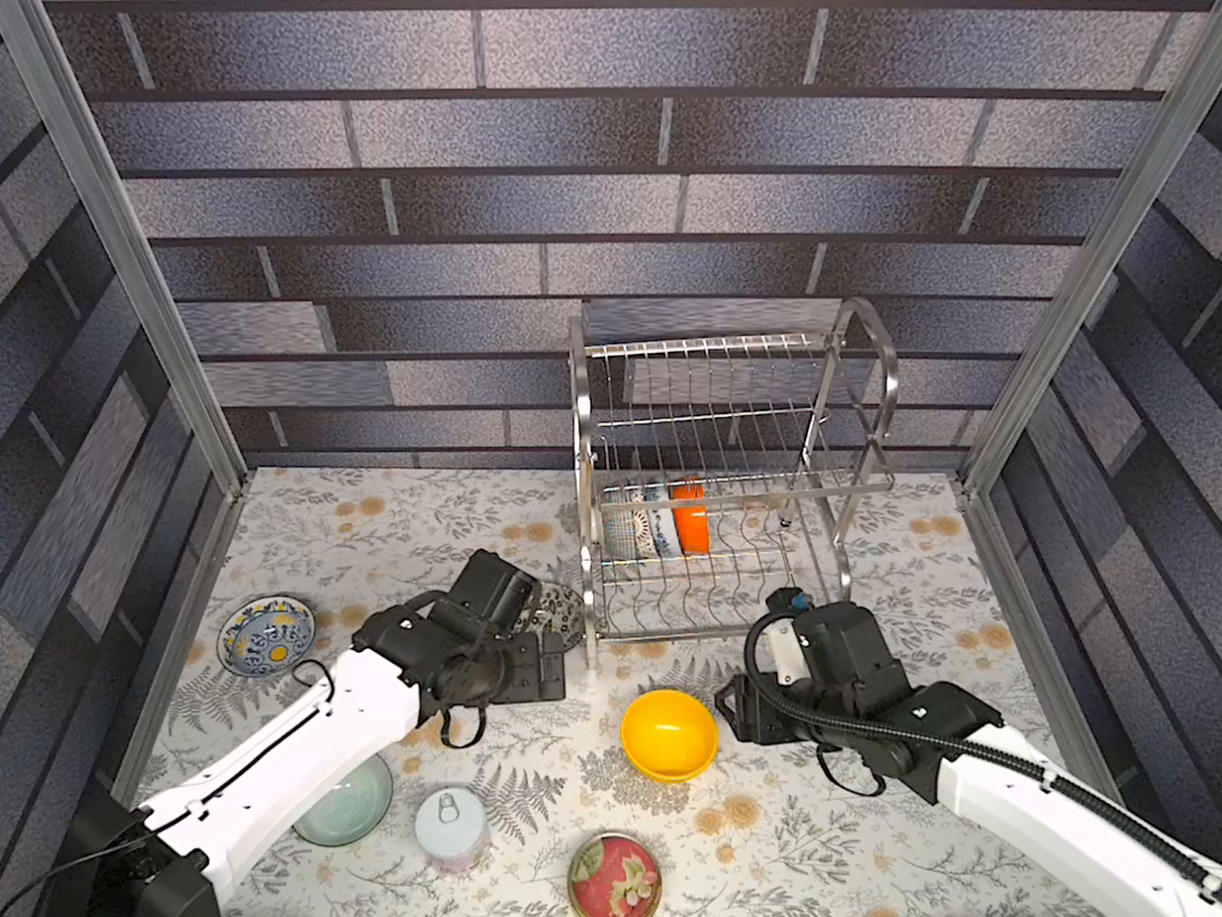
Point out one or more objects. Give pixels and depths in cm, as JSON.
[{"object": "dark glass patterned bowl", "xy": [622, 524], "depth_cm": 100.6}, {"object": "red floral bowl", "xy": [615, 883], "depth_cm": 80.6}, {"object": "blue yellow patterned plate", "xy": [267, 638], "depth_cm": 102.8}]
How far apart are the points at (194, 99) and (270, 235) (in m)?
0.163
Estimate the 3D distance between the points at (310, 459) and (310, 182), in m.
0.454
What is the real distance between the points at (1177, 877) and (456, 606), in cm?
50.3
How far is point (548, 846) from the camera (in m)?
0.870
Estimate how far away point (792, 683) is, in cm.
73.9
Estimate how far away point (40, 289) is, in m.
0.816
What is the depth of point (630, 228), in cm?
97.0
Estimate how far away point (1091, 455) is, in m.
1.010
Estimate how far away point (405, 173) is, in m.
0.908
